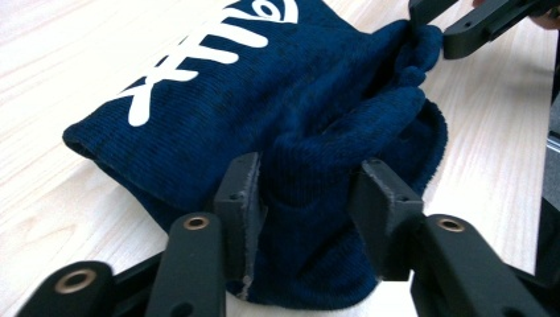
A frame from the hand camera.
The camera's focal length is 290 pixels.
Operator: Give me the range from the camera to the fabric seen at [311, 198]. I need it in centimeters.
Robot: About 10.8 cm from the camera.
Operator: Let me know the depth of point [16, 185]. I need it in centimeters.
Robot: I'd say 16.7 cm.
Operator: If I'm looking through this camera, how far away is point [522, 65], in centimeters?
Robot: It's 28.1 cm away.
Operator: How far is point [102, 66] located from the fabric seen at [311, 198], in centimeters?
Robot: Roughly 21.0 cm in a straight line.
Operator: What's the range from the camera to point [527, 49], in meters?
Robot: I'd say 0.297 m.
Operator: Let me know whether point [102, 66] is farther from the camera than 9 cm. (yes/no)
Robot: yes
